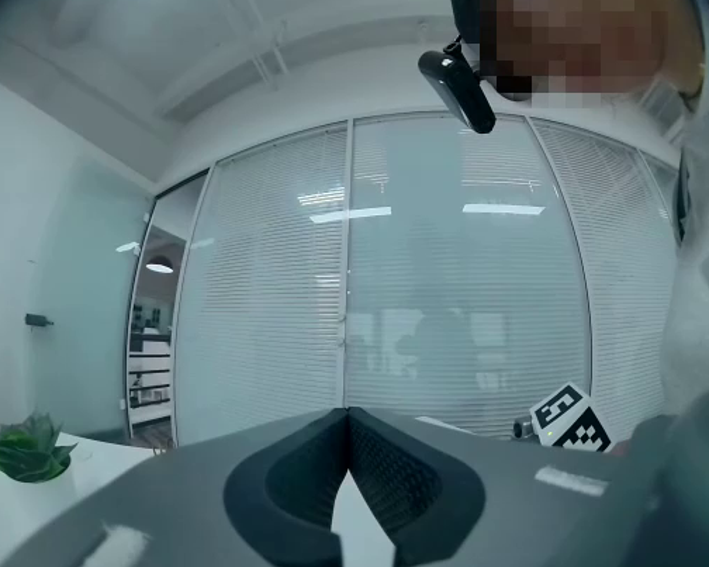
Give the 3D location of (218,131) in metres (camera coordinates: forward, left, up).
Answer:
(1.578, 1.251, 1.448)

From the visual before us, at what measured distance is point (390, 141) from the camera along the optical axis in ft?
3.577

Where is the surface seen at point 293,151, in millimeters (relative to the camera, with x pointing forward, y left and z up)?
(1253, 393, 868)

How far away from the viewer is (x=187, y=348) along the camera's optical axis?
3.433 feet

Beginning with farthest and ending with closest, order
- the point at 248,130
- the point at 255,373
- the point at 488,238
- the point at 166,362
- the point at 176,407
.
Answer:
the point at 166,362
the point at 248,130
the point at 176,407
the point at 255,373
the point at 488,238

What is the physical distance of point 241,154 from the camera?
137.8 cm

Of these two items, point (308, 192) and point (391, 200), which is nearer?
point (391, 200)

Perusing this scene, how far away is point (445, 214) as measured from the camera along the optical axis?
90.0cm

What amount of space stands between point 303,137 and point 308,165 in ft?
1.014

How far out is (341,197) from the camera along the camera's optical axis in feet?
3.432

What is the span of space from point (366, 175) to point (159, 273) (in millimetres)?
2989

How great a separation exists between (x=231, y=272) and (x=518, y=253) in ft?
4.678

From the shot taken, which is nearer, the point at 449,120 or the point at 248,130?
the point at 449,120

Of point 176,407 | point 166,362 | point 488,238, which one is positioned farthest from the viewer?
point 166,362

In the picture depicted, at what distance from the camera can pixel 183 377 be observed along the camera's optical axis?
3.297 ft

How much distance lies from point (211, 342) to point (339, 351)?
750 mm

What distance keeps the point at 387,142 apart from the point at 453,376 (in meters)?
1.224

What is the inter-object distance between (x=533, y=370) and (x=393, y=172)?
1.106 m

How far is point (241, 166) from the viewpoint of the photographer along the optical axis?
1351mm

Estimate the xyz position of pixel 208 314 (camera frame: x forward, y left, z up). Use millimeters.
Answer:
(1062, 831, -163)

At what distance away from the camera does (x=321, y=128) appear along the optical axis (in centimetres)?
123.8

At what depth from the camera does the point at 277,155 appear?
128.1 centimetres

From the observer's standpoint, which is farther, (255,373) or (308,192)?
(308,192)
